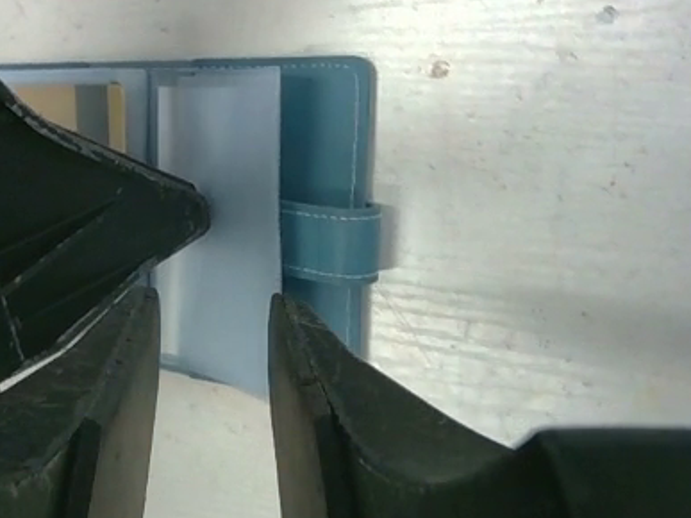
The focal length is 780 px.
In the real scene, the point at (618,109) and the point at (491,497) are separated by 179 millimeters, point to point.
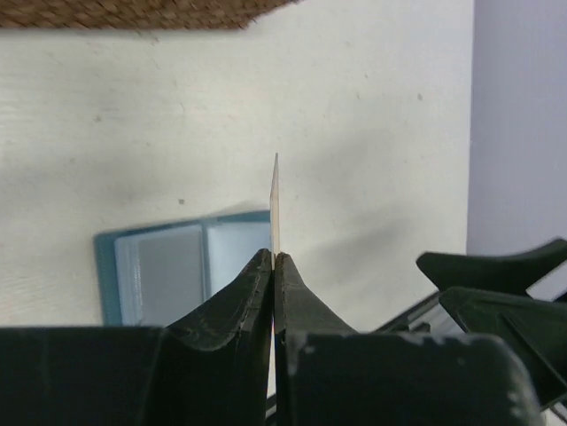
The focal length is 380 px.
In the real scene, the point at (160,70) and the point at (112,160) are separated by 78 millimeters, point to point.
